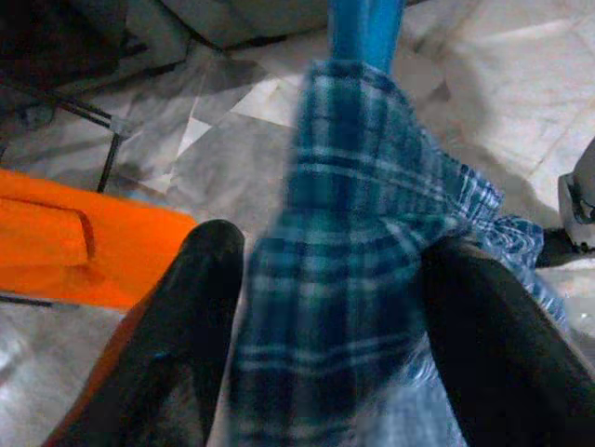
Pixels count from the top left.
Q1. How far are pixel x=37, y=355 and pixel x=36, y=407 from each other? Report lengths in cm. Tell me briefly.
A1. The real-world distance between pixel x=37, y=355 and pixel x=36, y=407 is approximately 14.0 cm.

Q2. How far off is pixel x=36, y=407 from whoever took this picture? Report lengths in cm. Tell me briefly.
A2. The depth of pixel x=36, y=407 is 102.3 cm.

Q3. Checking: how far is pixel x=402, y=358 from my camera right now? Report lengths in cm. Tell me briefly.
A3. Pixel x=402, y=358 sits 8.5 cm from the camera.

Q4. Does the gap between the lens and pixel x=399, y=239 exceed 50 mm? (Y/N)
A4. Y

